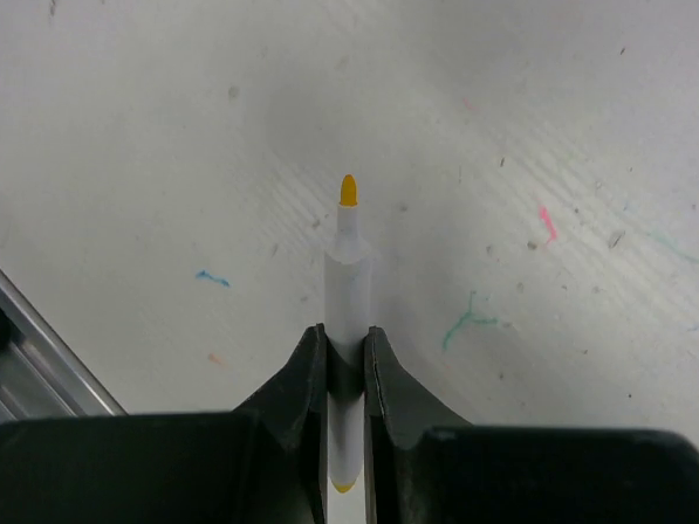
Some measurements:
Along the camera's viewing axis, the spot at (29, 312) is 0.224 m out.
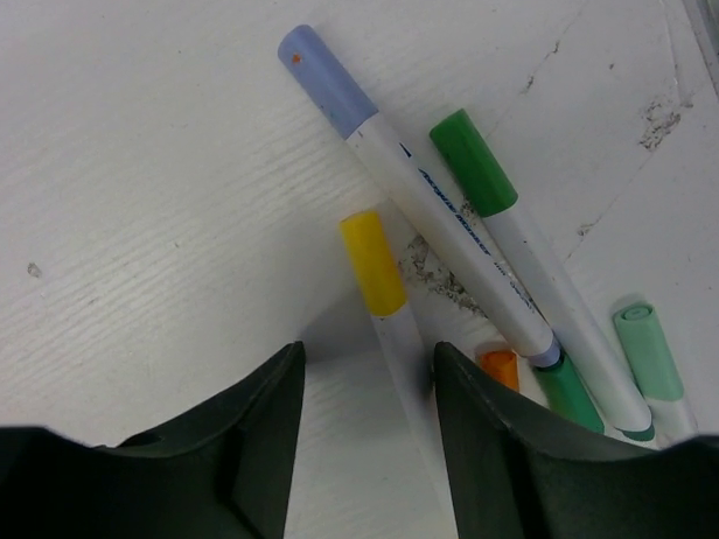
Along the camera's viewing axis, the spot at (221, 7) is 0.130 m out.
